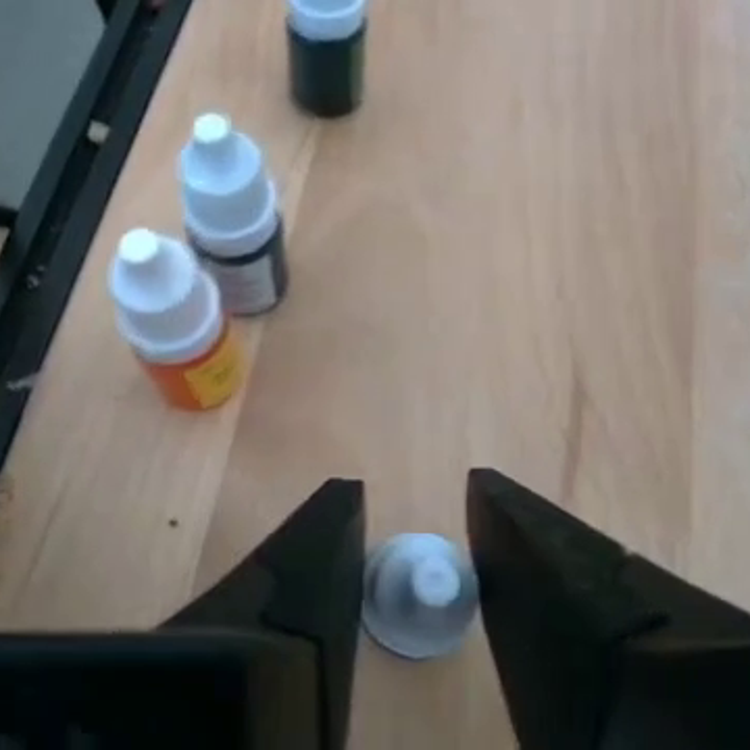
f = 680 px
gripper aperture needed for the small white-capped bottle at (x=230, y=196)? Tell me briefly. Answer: 1.6 centimeters or so.
